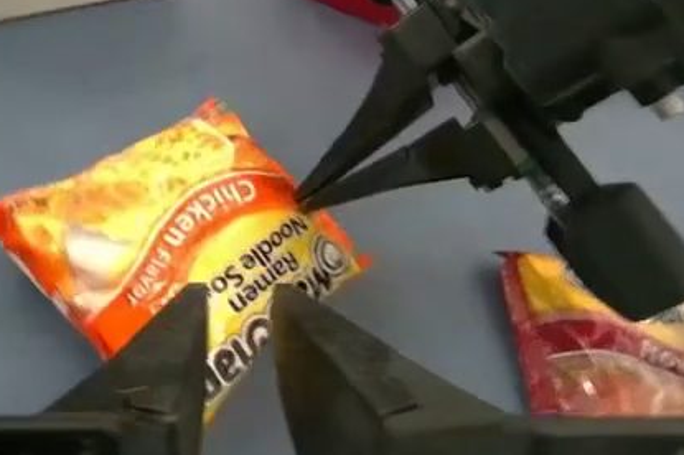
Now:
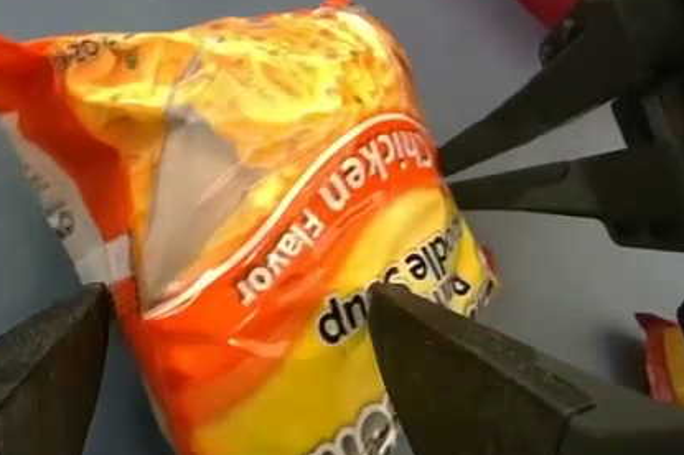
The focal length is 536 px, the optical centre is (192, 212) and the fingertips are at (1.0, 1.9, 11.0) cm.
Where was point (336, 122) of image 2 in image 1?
[168, 200]
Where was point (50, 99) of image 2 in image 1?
[11, 230]
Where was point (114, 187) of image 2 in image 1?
[45, 268]
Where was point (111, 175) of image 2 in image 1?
[43, 263]
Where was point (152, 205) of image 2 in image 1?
[68, 272]
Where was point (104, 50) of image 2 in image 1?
[30, 201]
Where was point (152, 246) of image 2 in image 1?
[75, 290]
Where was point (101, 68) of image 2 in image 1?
[29, 210]
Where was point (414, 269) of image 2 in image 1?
[246, 263]
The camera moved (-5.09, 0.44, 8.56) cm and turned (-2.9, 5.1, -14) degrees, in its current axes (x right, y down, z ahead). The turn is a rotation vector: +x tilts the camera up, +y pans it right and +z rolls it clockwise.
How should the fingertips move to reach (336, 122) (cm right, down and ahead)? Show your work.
In image 1: (168, 200)
Lens distortion: small
Corrected for the turn = (168, 200) rotated by (2.9, -5.1, 14) degrees = (127, 162)
Disparity in x = 127 - 336 = -209 px
Pixels from centre = 127 - 192 = -65 px
Depth = (focal length × move right - pixels from centre × move ahead) / disparity = (536 × (-5.09) - (-65) × 8.56) / (-209) = (-2728.24 - (-556.4)) / (-209) = -2171.84 / (-209) = 10.4 cm
Right of the camera = (x - centre x) × depth / focal length = (336 - 192) × 10.4 / 536 = 2.8 cm
Down from the camera = (y - centre y) × depth / focal length = (122 - 212) × 10.4 / 536 = -1.7 cm
From the fingertips = (right, down, depth) - fingertips = (2.8, -1.7, 10.4) - (1.0, 1.9, 11.0) = (1.8, -3.6, -0.6) cm
Between the fingers? no
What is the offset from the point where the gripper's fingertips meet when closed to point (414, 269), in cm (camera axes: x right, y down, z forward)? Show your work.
In image 1: (246, 263)
Lens distortion: small
Corrected for the turn = (246, 263) rotated by (2.9, -5.1, 14) degrees = (188, 241)
Disparity in x = 188 - 414 = -226 px
Pixels from centre = 188 - 192 = -4 px
Depth = (focal length × move right - pixels from centre × move ahead) / disparity = (536 × (-5.09) - (-4) × 8.56) / (-226) = (-2728.24 - (-34.24)) / (-226) = -2694 / (-226) = 11.9 cm
Right of the camera = (x - centre x) × depth / focal length = (414 - 192) × 11.9 / 536 = 4.9 cm
Down from the camera = (y - centre y) × depth / focal length = (269 - 212) × 11.9 / 536 = 1.3 cm
From the fingertips = (right, down, depth) - fingertips = (4.9, 1.3, 11.9) - (1.0, 1.9, 11.0) = (3.9, -0.6, 0.9) cm
Between the fingers? maybe
